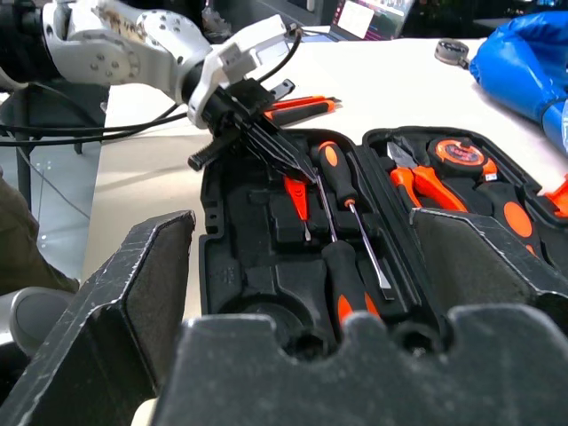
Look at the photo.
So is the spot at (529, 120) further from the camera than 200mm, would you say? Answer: yep
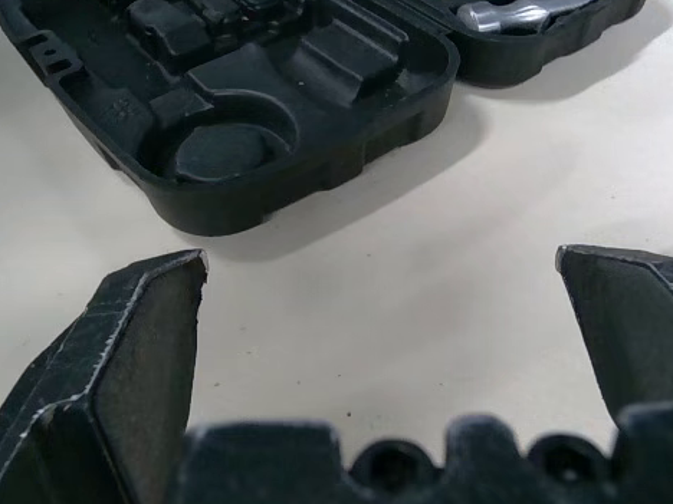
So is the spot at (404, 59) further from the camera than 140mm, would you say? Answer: yep
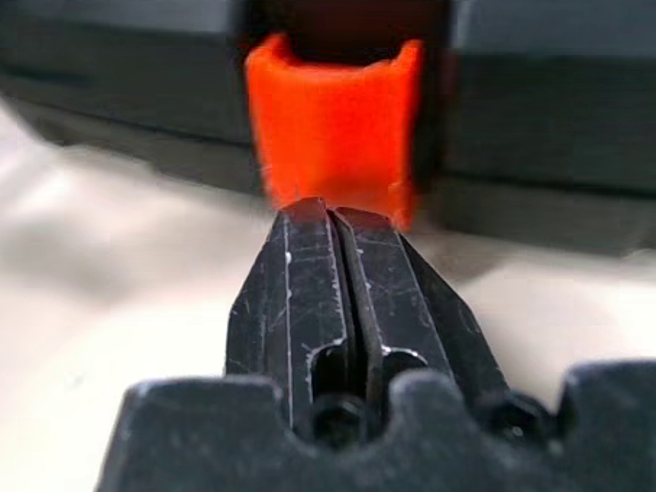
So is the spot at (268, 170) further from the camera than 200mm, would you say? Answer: nope
